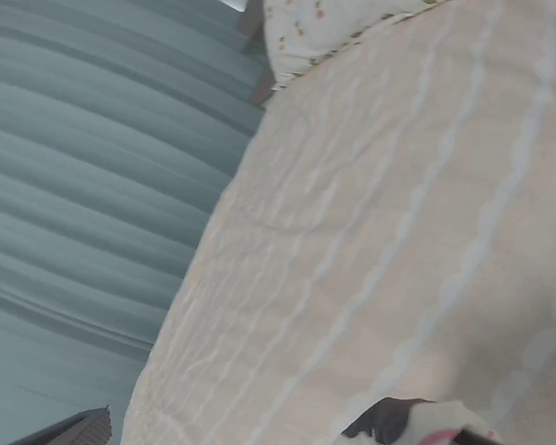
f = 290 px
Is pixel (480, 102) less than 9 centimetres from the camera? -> nope
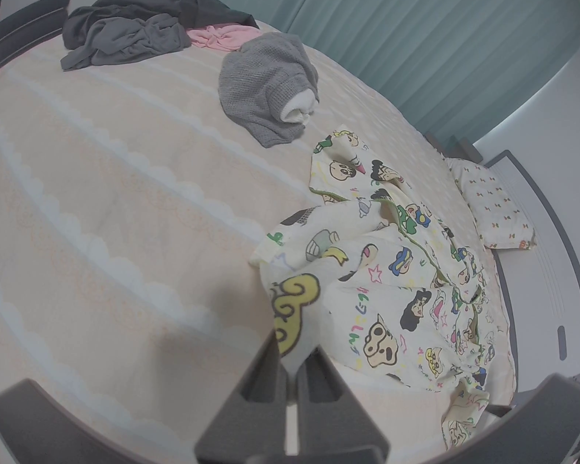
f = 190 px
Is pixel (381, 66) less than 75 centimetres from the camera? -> nope
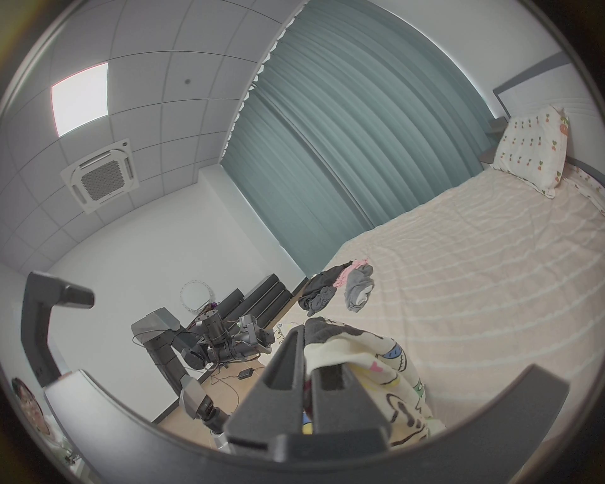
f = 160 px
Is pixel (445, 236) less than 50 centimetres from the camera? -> nope
